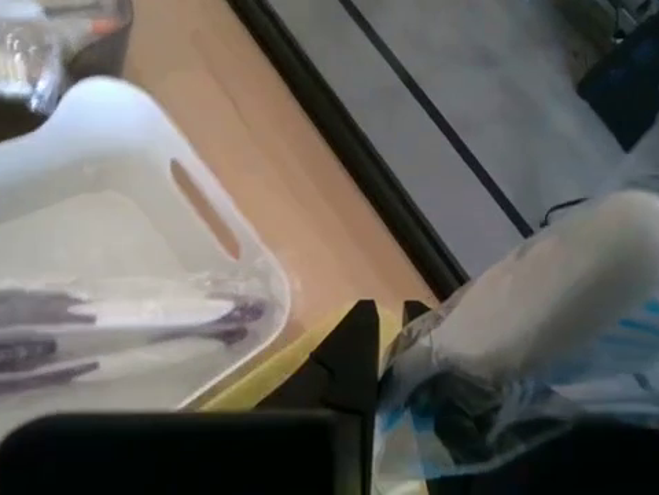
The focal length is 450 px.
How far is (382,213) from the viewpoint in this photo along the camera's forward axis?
1.076 feet

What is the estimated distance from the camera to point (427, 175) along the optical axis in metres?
1.63

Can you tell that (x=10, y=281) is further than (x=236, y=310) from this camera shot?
Yes

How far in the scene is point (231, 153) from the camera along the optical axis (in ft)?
1.00

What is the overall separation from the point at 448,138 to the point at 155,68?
5.214 ft

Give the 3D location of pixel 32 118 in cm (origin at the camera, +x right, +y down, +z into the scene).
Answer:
(-13.0, -5.6, 20.0)

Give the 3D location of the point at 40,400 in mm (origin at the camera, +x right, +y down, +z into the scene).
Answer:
(-128, 68, 204)

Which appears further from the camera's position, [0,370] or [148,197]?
[148,197]

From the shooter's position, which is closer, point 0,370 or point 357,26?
point 0,370

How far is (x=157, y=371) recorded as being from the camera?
17.8 cm

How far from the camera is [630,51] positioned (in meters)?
2.07

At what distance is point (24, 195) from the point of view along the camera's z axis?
22.1 centimetres

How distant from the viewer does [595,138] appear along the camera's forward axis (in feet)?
7.13

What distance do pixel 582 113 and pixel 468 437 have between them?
2.62m

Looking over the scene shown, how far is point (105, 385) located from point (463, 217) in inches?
59.95

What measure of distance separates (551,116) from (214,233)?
2.29 metres

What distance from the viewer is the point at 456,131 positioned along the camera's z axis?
1793 mm
